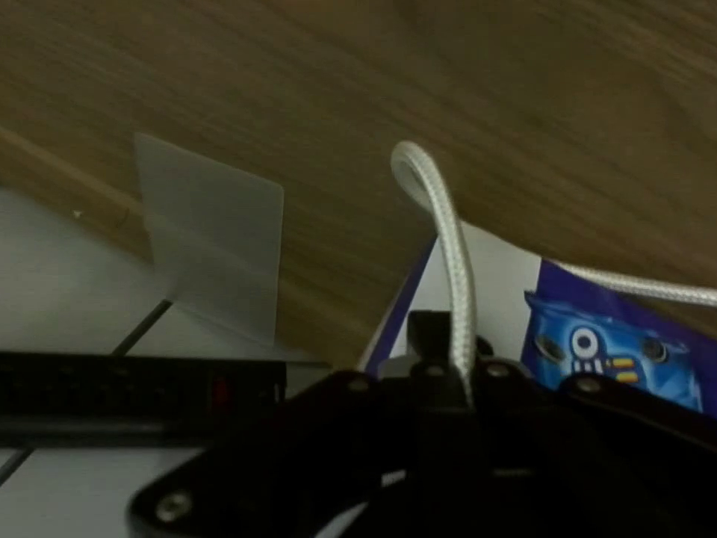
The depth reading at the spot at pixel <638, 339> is 21 centimetres.
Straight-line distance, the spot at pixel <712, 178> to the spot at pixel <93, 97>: 29 centimetres.
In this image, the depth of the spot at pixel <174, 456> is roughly 33 centimetres.
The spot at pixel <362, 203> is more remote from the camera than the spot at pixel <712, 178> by 7 centimetres.
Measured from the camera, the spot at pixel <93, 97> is 29 centimetres away.
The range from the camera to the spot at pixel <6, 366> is 30 centimetres.
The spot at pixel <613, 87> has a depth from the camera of 19 centimetres.
